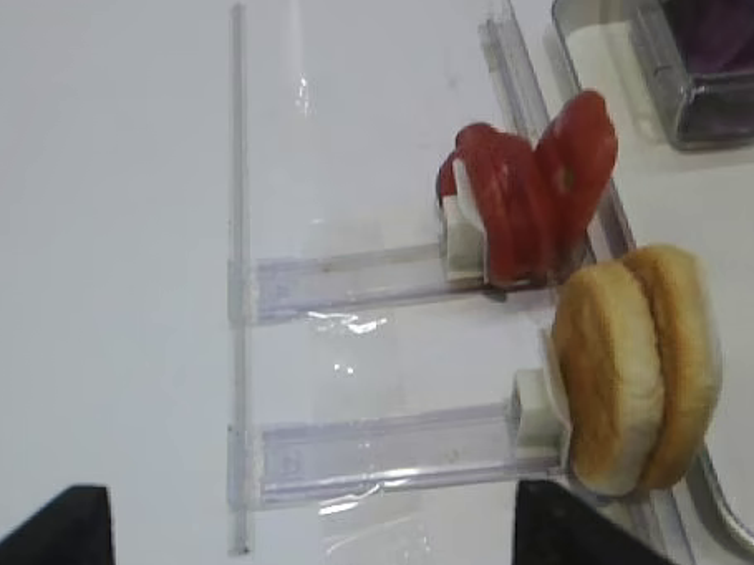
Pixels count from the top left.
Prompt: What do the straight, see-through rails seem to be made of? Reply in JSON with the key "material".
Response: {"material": "clear plastic"}

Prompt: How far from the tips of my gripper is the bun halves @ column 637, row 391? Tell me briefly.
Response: I estimate 7.9in.

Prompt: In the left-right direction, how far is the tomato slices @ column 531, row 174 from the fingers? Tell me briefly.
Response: Estimate: 4.2in to the right.

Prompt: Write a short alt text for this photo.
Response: Food pieces stand on edge in clear holders on a white surface, seen from above a gripper.

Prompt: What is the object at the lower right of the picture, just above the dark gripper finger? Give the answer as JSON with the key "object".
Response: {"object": "bun halves"}

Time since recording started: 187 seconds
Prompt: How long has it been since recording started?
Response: It has been 187 seconds since recording started.

